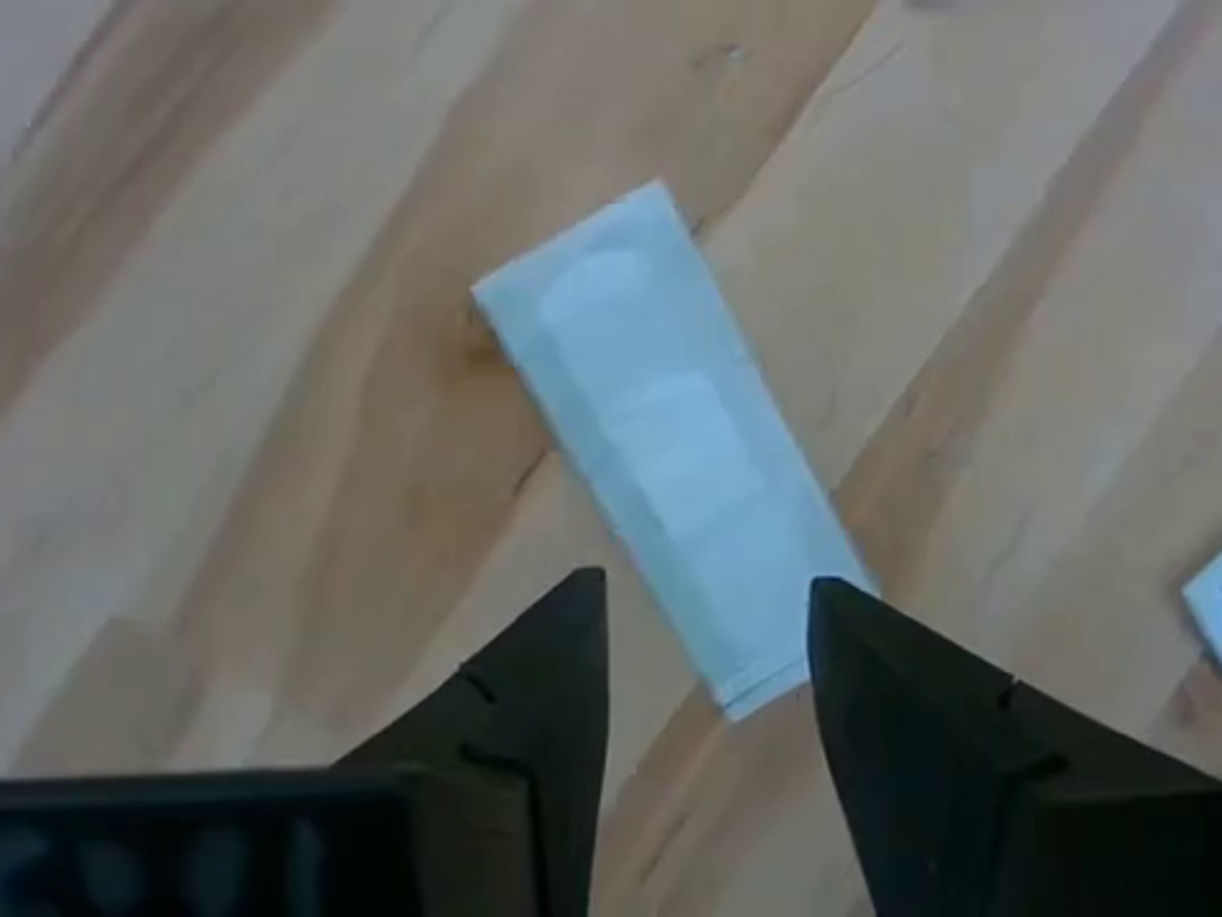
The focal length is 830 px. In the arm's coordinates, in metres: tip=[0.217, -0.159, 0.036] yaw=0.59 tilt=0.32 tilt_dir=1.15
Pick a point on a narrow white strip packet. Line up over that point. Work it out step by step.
Narrow white strip packet: at (604, 309)
Spot straight below the gripper: (651, 545)
Error right in the picture: about -0.009 m
Error up in the picture: about 0.039 m
Picture right, in the arm's axes = (cos(yaw), sin(yaw)) = (cos(0.59), sin(0.59)) = (0.831, 0.556)
Picture up, in the arm's axes = (-sin(yaw), cos(yaw)) = (-0.556, 0.831)
Move = error right * picture right + error up * picture up = -0.009 * (0.831, 0.556) + 0.039 * (-0.556, 0.831) = (-0.029, 0.027) m
Goal = tip + move = (0.217, -0.159) + (-0.029, 0.027) = (0.188, -0.132) m
Distance to move = sqrt((-0.029)^2 + 0.027^2) = 0.040 m
Already lined up (within 0.02 m)? 0.040 >= 0.02, so no
